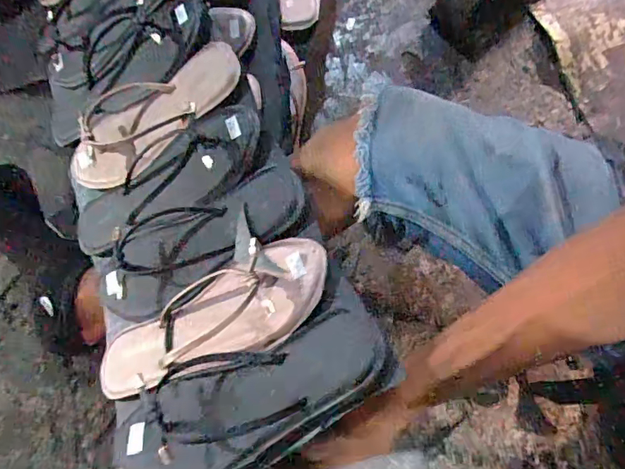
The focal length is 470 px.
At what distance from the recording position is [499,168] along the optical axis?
0.402 meters

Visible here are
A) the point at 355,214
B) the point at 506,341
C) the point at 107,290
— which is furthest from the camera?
the point at 107,290

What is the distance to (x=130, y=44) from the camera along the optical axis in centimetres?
55.2

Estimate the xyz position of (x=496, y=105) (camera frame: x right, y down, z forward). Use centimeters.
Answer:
(26.3, -18.4, 67.0)

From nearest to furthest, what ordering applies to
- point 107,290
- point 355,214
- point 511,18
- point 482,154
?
point 482,154, point 355,214, point 107,290, point 511,18

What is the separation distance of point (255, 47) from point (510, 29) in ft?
1.208

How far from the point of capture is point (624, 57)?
0.654m

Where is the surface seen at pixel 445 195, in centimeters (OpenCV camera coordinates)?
(11.7, -3.4, 41.1)

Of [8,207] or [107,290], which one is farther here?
[8,207]

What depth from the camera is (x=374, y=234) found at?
450 millimetres

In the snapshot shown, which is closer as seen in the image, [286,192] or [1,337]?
[286,192]

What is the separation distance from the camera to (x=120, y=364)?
18.04 inches

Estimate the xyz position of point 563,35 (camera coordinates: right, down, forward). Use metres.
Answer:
(0.358, -0.284, 0.669)

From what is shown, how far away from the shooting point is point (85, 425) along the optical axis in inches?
22.27

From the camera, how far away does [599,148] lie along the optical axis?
0.411m

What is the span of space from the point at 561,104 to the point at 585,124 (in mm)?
43

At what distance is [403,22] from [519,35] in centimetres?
16.9

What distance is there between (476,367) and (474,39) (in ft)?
1.661

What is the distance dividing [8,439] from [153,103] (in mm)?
429

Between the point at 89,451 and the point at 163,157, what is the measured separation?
0.357 metres

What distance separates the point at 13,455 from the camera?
553 millimetres

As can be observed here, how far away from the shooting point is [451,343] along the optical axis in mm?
364

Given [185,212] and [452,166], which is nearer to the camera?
[452,166]
